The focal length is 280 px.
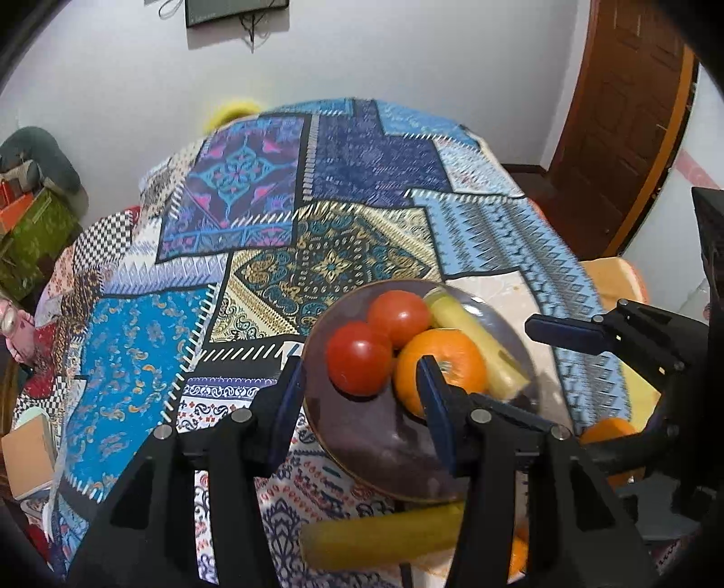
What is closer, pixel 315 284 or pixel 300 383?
pixel 300 383

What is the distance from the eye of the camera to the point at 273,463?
0.07 m

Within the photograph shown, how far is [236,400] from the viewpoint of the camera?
7.05 inches

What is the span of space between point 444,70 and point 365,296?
1.45 metres

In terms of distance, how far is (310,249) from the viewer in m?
0.30

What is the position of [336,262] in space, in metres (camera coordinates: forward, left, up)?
(0.286, 0.027, 0.031)

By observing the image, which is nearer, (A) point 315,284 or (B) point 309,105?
(A) point 315,284

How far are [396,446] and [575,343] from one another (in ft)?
0.44

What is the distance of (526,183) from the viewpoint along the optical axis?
168.2cm

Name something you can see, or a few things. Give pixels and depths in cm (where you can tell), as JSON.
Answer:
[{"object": "orange", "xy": [453, 362], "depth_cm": 16.6}, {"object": "wooden door", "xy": [625, 113]}, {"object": "cardboard box", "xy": [27, 452]}]

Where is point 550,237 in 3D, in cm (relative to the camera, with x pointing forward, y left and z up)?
(30.3, -24.7, 7.2)

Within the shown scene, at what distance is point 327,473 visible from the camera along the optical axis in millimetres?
156

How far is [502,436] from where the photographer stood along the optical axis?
6.5cm

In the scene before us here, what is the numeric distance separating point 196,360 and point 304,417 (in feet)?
0.38

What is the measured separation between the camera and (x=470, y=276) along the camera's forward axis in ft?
0.94

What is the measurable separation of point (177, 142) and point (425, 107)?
4.023ft

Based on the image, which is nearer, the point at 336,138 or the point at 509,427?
the point at 509,427

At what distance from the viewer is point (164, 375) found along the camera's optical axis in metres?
0.20
